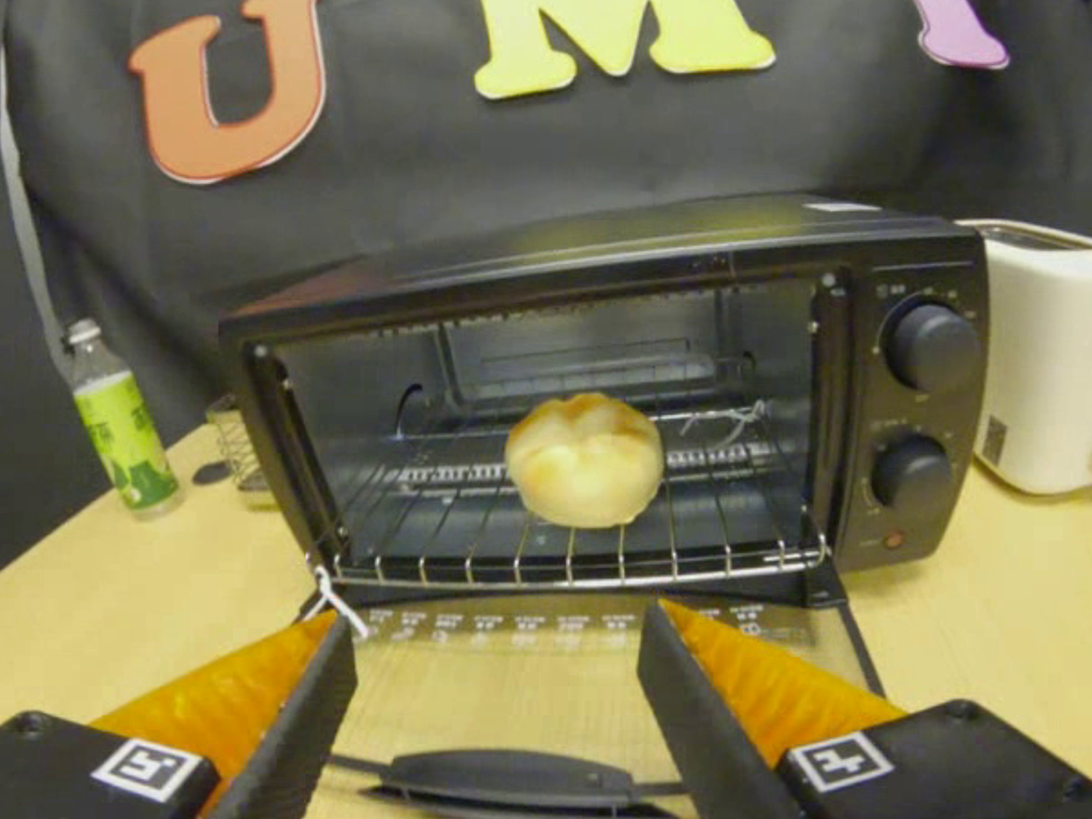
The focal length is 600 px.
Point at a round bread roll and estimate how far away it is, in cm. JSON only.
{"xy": [585, 459], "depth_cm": 22.3}
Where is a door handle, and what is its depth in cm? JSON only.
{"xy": [508, 778], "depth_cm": 15.2}
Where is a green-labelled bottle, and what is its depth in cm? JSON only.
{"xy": [122, 421], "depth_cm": 43.5}
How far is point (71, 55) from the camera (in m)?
0.567
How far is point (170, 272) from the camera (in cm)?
67.3
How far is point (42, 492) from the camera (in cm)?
66.4
